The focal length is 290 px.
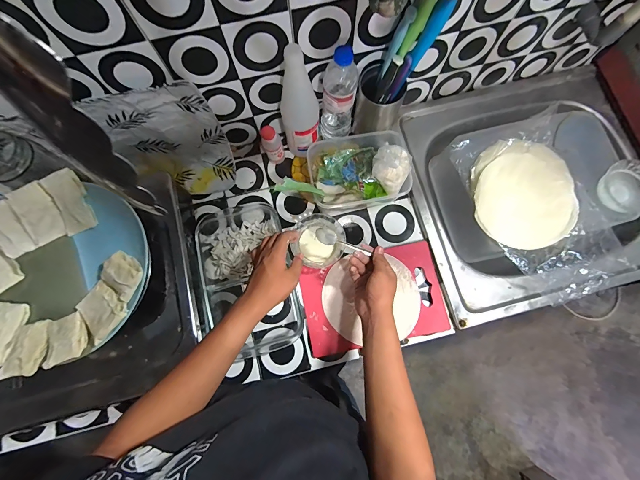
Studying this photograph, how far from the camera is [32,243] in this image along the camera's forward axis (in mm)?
464

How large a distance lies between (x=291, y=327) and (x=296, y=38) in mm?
508

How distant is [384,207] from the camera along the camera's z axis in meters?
0.655

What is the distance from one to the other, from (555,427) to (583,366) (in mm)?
308

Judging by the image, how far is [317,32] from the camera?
0.459 m

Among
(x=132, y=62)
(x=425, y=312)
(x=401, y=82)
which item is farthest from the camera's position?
(x=425, y=312)

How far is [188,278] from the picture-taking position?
51.6 cm

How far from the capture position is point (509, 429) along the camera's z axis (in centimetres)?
132.5

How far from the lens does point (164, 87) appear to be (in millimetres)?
460

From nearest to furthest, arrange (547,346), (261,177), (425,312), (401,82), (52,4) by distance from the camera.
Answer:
(52,4) → (401,82) → (425,312) → (261,177) → (547,346)

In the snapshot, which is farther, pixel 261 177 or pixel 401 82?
pixel 261 177

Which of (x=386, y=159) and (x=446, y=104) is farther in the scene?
(x=446, y=104)

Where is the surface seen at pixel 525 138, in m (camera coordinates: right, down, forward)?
(0.419, -0.208, 0.600)

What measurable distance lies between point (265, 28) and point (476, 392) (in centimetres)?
158.1

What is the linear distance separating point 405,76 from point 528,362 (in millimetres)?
1474

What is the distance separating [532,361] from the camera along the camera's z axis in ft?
4.532

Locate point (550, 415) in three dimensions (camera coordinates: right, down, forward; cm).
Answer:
(104.7, 79.6, 133.0)

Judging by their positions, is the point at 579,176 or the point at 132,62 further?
the point at 579,176

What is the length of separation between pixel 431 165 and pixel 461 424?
3.988ft

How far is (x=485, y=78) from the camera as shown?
0.680 meters

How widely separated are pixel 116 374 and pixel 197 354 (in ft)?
0.776

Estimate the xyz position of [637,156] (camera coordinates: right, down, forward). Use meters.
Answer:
(0.706, -0.186, 0.652)

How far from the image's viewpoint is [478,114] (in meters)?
0.704
